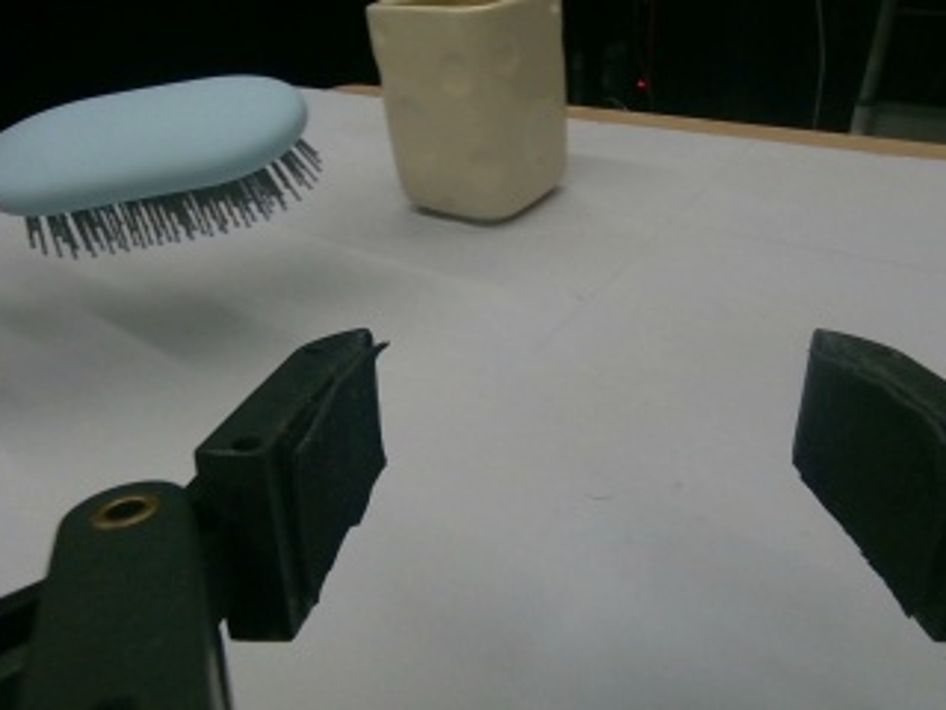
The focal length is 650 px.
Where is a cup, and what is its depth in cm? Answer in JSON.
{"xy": [465, 51], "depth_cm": 29.5}
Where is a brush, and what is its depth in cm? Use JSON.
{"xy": [140, 170], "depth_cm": 22.1}
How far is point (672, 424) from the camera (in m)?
0.21
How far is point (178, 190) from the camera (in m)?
0.23
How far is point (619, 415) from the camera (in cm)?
21.8
